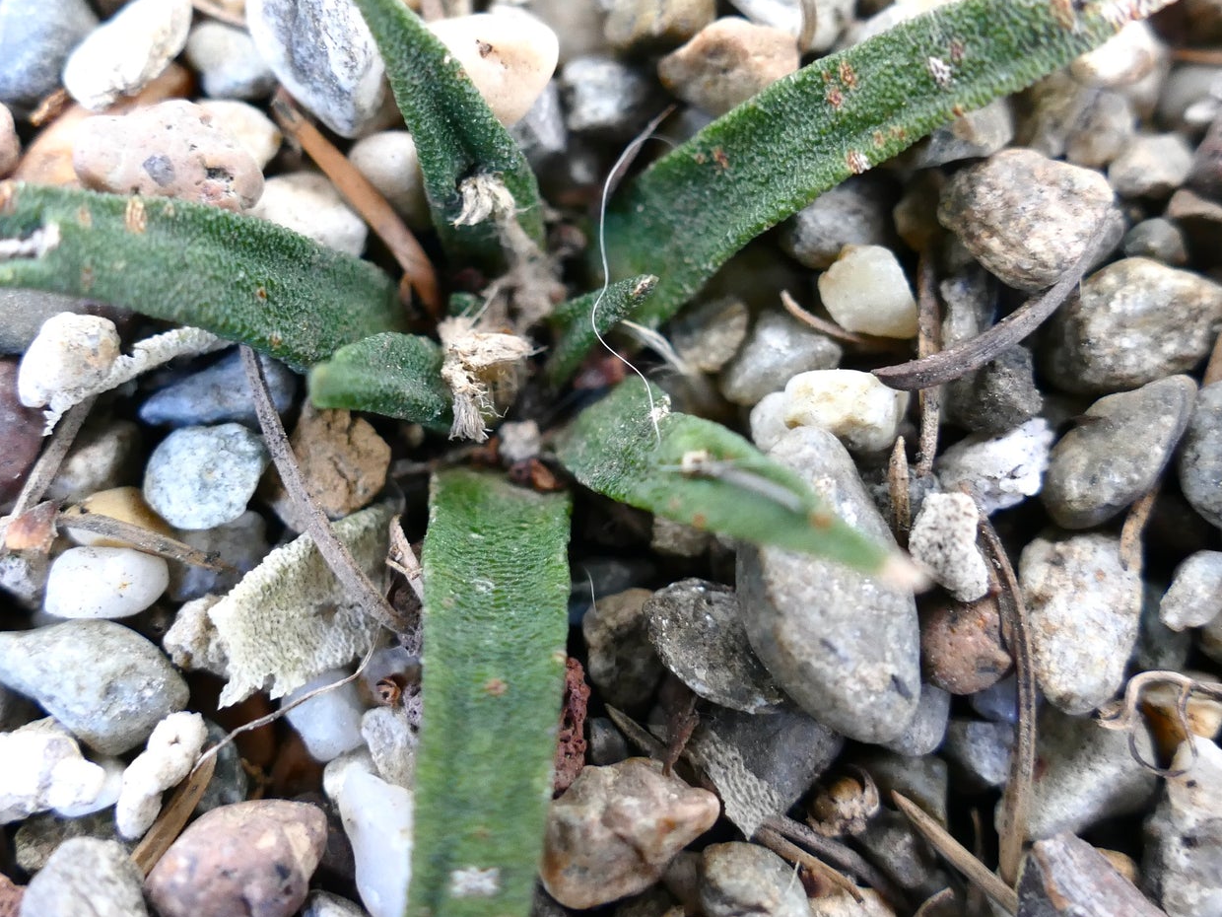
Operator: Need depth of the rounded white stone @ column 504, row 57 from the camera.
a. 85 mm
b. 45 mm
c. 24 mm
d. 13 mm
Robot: a
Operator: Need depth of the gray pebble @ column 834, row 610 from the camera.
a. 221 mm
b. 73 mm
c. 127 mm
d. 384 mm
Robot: b
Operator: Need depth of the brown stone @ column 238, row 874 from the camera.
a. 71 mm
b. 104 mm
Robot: a
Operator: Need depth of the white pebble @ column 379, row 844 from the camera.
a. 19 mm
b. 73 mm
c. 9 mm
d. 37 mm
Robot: b
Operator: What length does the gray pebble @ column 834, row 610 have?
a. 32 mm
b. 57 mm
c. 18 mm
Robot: c
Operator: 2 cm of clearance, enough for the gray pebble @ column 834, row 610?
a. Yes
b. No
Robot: a
